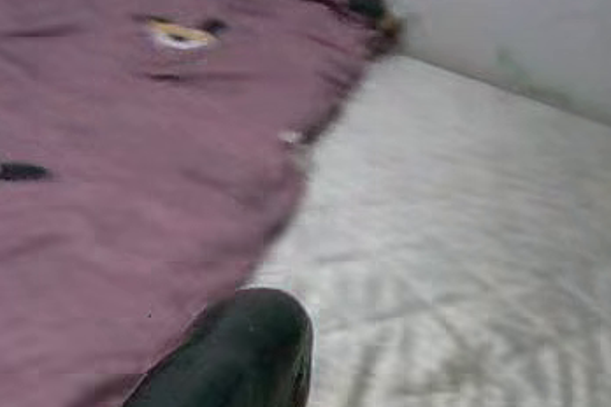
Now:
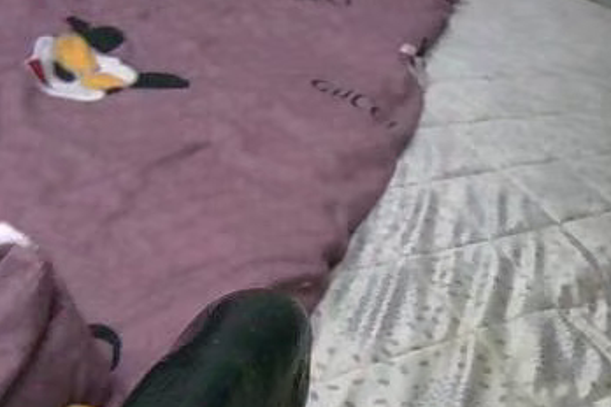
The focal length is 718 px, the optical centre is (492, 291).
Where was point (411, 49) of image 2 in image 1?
[295, 137]
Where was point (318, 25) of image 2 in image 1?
[200, 114]
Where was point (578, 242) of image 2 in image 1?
[450, 325]
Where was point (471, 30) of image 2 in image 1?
[366, 117]
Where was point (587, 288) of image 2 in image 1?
[453, 372]
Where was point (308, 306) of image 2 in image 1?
hidden
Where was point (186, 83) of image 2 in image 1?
[47, 174]
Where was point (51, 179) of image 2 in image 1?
out of view
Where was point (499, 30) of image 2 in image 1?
[394, 115]
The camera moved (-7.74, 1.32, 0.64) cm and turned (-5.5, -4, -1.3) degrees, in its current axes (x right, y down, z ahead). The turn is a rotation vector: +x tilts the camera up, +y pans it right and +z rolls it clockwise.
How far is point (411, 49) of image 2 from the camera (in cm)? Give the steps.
Same point in image 1: (295, 137)
Lens distortion: small
Corrected for the turn = (295, 137) rotated by (5.5, 4, 1.3) degrees = (348, 62)
Shift in x = 348 − 411 = -63 px
Pixels from centre = 348 − 492 = -144 px
Depth = (focal length × move right − pixels from centre × move ahead) / shift = (718 × (-7.74) − (-144) × 0.64) / (-63) = (-5557.32 − (-92.16)) / (-63) = -5465.16 / (-63) = 86.7 cm
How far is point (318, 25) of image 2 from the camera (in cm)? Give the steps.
Same point in image 1: (200, 114)
Lens distortion: small
Corrected for the turn = (200, 114) rotated by (5.5, 4, 1.3) degrees = (254, 38)
Shift in x = 254 − 318 = -64 px
Pixels from centre = 254 − 492 = -238 px
Depth = (focal length × move right − pixels from centre × move ahead) / shift = (718 × (-7.74) − (-238) × 0.64) / (-64) = (-5557.32 − (-152.32)) / (-64) = -5405 / (-64) = 84.5 cm
